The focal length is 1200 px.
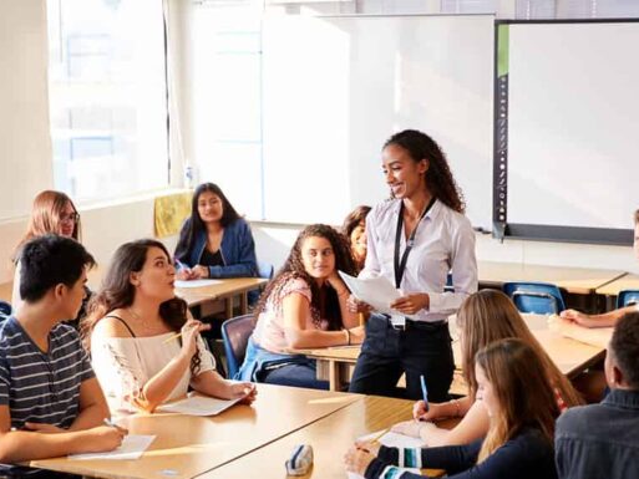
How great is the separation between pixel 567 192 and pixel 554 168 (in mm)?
185

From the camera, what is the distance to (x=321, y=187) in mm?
9119

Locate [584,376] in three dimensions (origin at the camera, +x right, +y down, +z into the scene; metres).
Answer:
(1.33, 0.69, 5.98)

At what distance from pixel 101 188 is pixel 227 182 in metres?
1.08

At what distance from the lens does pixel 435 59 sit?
27.8ft

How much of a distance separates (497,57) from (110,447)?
16.7 ft

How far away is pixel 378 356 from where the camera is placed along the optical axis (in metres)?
4.89

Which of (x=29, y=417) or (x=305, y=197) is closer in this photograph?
(x=29, y=417)

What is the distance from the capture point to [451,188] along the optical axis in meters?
4.94

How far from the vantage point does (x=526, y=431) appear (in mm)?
3420

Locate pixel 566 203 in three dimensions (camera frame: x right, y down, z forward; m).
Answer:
(1.71, -0.25, 8.29)

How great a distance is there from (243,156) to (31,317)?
5605mm

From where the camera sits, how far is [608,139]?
26.4ft

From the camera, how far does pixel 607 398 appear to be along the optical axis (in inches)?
121

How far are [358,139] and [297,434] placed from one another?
193 inches

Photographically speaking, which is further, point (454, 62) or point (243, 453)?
point (454, 62)

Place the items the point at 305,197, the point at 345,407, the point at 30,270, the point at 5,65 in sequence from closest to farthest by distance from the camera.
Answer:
the point at 30,270, the point at 345,407, the point at 5,65, the point at 305,197

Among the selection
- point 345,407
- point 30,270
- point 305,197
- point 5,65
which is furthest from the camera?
point 305,197

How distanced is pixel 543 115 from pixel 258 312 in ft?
9.99

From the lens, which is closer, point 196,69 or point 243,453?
point 243,453

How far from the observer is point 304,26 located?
8958 millimetres

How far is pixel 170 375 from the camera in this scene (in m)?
4.50

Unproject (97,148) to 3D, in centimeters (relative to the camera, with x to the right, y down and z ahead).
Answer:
(-163, -67, 888)
